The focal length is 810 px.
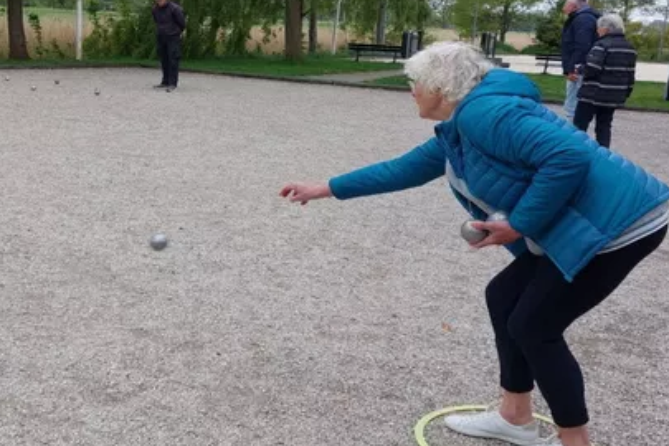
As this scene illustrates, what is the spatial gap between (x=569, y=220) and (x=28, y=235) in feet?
13.2

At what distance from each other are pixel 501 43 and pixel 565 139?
47981mm

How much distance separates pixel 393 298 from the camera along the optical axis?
4677 millimetres

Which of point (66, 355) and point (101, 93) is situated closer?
point (66, 355)

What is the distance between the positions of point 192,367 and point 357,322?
1.00m

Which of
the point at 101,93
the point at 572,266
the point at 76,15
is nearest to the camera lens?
the point at 572,266

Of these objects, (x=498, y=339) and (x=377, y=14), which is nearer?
(x=498, y=339)

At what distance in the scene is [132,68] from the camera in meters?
21.5

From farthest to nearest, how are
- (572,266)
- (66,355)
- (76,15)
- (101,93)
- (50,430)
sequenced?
(76,15)
(101,93)
(66,355)
(50,430)
(572,266)

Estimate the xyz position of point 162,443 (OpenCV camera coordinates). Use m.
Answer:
(-0.63, 0.80, 2.96)

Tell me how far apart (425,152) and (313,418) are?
113 centimetres

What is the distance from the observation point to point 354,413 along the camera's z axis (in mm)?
3301

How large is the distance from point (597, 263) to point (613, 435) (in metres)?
0.99

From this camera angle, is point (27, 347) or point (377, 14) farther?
point (377, 14)

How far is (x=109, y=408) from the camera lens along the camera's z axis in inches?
125

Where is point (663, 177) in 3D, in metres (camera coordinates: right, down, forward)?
(3.43, -0.49, 8.84)

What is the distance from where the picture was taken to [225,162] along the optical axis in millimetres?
8393

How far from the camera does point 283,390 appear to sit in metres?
3.45

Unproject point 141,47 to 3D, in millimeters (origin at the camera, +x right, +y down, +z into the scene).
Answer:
(-5911, -5378, 24292)

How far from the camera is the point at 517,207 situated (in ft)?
8.08

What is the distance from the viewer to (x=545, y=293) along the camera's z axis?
8.67 feet

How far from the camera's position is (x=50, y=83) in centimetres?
1629

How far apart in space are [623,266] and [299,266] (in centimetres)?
276
